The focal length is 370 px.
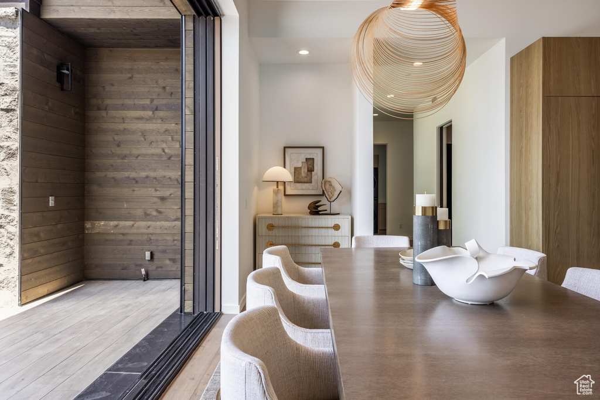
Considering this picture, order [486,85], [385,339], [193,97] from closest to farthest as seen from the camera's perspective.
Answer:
[385,339]
[193,97]
[486,85]

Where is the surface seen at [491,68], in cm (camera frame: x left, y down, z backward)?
(-207, -142, -398)

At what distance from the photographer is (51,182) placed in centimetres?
355

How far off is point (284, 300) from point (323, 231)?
2568 millimetres

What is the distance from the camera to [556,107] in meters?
3.16

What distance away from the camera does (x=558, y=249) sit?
3.17m

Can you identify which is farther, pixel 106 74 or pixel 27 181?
pixel 106 74

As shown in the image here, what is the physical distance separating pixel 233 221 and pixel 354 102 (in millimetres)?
2152

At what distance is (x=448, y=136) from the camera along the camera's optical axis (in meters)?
5.65

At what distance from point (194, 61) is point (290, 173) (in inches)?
75.8

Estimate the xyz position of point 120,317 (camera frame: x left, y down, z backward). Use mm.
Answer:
(1442, 944, -2965)

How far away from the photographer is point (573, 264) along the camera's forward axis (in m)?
3.19

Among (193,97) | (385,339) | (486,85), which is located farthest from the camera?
(486,85)

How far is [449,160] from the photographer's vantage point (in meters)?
5.67

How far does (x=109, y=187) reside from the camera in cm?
416

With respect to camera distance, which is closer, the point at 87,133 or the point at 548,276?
the point at 548,276

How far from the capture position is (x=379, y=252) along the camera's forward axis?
214cm

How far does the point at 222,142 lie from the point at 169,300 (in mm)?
1567

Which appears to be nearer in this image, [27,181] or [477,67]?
[27,181]

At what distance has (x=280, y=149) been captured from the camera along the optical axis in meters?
4.59

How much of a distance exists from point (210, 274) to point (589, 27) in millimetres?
4386

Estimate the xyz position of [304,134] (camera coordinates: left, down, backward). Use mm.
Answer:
(-62, -818, -4590)

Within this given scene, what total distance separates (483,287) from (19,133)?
145 inches
